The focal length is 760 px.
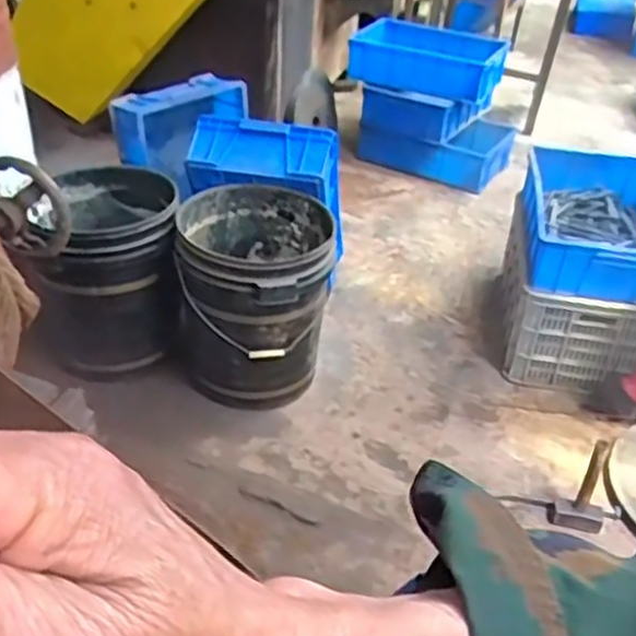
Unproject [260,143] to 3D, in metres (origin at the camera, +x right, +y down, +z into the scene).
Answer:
(-0.151, -0.458, 1.999)

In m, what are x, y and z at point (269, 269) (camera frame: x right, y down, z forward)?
(-0.107, -0.107, 1.675)

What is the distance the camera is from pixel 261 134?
6.608 ft

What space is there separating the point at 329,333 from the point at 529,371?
590 mm

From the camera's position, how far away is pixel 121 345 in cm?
198.0

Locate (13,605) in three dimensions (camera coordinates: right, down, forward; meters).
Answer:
(-0.056, 0.053, 0.141)

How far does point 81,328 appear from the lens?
192.7cm

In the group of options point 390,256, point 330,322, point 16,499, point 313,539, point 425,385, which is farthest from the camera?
point 390,256

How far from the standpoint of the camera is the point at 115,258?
182.0 centimetres

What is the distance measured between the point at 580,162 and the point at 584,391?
0.631m

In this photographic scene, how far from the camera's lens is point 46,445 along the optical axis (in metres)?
0.162

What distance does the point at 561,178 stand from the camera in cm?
215.9

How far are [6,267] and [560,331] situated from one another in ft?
4.968

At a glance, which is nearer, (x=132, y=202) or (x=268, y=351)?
(x=268, y=351)

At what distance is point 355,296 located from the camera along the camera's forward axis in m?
2.449

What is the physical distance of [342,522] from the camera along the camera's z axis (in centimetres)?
160.9

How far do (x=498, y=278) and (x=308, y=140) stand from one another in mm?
824

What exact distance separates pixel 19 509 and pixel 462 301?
2329mm

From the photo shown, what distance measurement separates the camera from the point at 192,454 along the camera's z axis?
176.1 centimetres

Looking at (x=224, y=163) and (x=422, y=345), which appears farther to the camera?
(x=422, y=345)

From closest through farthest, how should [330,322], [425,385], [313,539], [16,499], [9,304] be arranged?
[16,499]
[9,304]
[313,539]
[425,385]
[330,322]

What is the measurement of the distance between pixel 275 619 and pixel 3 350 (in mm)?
590

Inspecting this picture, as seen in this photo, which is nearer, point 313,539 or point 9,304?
point 9,304
